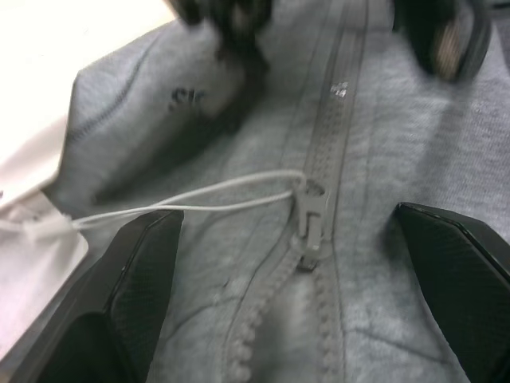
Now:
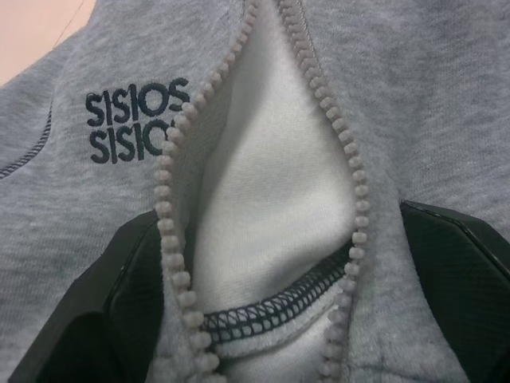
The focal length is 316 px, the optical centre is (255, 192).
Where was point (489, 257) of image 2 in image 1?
on the gripper
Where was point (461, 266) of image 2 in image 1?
on the gripper
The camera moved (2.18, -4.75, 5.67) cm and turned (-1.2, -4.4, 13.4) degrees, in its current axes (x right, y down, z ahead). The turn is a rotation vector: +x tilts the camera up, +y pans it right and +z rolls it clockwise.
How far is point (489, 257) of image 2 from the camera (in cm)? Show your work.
Same point in image 1: it moves with the camera, so can't triangulate
Depth ≈ 6.2 cm
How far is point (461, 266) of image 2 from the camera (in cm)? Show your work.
Same point in image 1: it moves with the camera, so can't triangulate
Depth ≈ 6.8 cm
